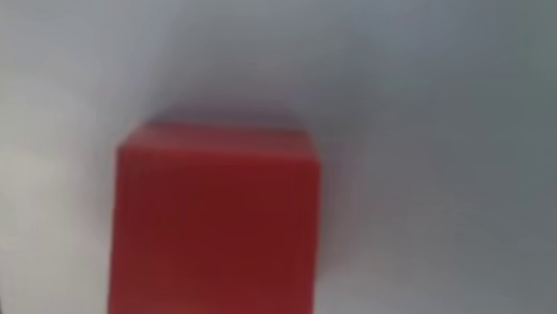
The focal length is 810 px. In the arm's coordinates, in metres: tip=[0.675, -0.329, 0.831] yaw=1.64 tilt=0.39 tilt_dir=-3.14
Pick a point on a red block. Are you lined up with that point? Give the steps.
Red block: at (214, 249)
Where the gripper would land: (275, 226)
Offset right in the image ≈ -0.011 m
Offset up in the image ≈ -0.005 m
Image right, in the arm's axes = (cos(yaw), sin(yaw)) = (cos(1.64), sin(1.64)) = (-0.069, 0.998)
Image up, in the arm's axes = (-sin(yaw), cos(yaw)) = (-0.998, -0.069)
Move = offset right * image right + offset up * image up = -0.011 * (-0.069, 0.998) + (-0.005) * (-0.998, -0.069) = (0.006, -0.011) m
Target = tip + move = (0.675, -0.329) + (0.006, -0.011) = (0.681, -0.340) m
Distance to move = sqrt(0.006^2 + (-0.011)^2) = 0.013 m
Lined up (within 0.02 m)? 0.013 < 0.02, so yes
